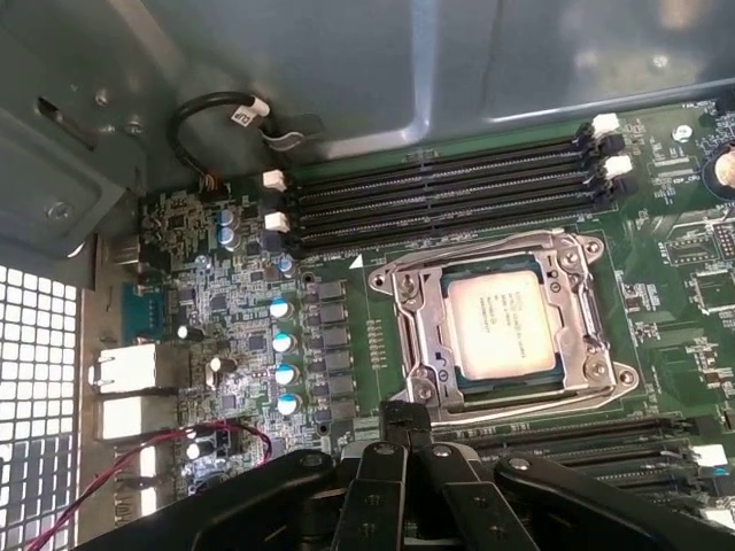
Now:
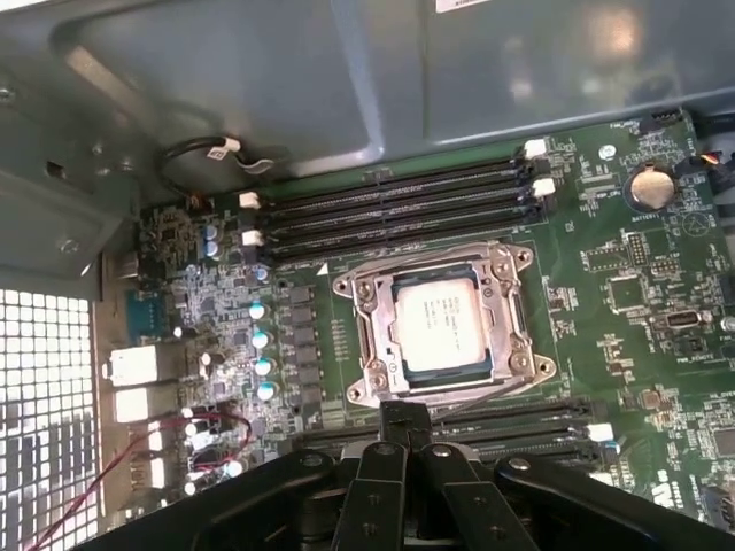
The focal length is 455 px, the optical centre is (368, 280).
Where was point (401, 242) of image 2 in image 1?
[448, 231]
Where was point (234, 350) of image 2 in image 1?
[249, 356]
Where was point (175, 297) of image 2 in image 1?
[180, 293]
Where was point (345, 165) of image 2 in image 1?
[383, 147]
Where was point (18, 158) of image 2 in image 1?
[1, 82]
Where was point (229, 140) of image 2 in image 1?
[257, 100]
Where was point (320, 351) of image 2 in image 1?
[354, 357]
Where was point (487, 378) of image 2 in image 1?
[558, 389]
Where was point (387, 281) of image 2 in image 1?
[435, 274]
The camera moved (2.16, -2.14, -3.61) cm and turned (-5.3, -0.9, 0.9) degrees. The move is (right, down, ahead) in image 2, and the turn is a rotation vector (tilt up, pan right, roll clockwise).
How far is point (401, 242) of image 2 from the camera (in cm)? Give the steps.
Same point in image 1: (448, 231)
Lens distortion: small
Without the rotation = (448, 231) rotated by (5.3, 0.9, -0.9) degrees = (455, 186)
Disparity in y = 186 - 242 = -56 px
Pixels from centre = 186 - 280 = -94 px
Depth = (focal length * move down - pixels from centre * move ahead) / disparity = (455 * (-2.14) - (-94) * (-3.61)) / (-56) = (-973.7 - 339.34) / (-56) = -1313.04 / (-56) = 23.4 cm
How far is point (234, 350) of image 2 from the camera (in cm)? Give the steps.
Same point in image 1: (249, 356)
Lens distortion: small
Without the rotation = (249, 356) rotated by (5.3, 0.9, -0.9) degrees = (259, 315)
Disparity in y = 315 - 350 = -35 px
Pixels from centre = 315 - 280 = 35 px
Depth = (focal length * move down - pixels from centre * move ahead) / disparity = (455 * (-2.14) - 35 * (-3.61)) / (-35) = (-973.7 - (-126.35)) / (-35) = -847.35 / (-35) = 24.2 cm
